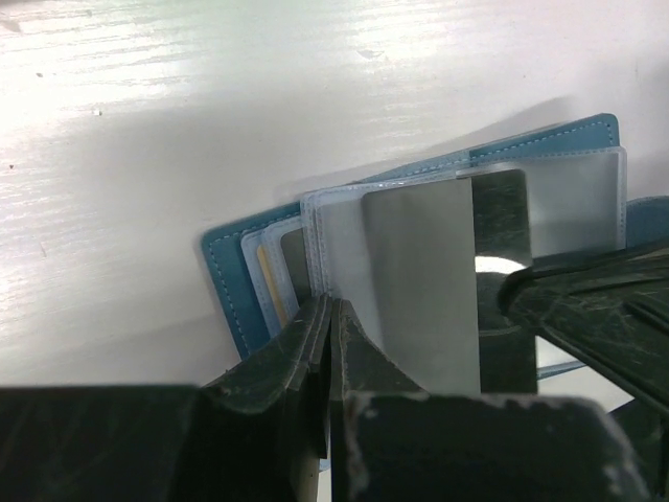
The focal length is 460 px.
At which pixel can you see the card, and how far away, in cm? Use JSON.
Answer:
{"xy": [419, 272], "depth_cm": 15.8}

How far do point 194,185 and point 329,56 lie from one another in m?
0.06

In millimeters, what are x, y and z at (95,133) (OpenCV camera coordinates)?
(-65, -32, 124)

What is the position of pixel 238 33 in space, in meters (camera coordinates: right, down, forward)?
(-0.028, -0.063, 0.132)

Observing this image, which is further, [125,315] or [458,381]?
[458,381]

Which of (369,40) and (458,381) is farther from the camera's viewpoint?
(458,381)

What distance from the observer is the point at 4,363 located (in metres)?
0.13

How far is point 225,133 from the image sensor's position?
13.7 centimetres

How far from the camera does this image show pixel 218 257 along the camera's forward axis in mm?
144

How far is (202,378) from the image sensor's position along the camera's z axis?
15.2cm

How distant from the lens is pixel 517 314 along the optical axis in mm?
158

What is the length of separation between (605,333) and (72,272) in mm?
164

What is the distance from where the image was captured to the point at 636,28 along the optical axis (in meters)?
0.19

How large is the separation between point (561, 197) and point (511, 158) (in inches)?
1.21

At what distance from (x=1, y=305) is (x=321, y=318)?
0.09m

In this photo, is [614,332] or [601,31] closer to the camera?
[614,332]

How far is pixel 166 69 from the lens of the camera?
5.02 inches

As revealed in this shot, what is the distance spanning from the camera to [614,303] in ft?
0.46
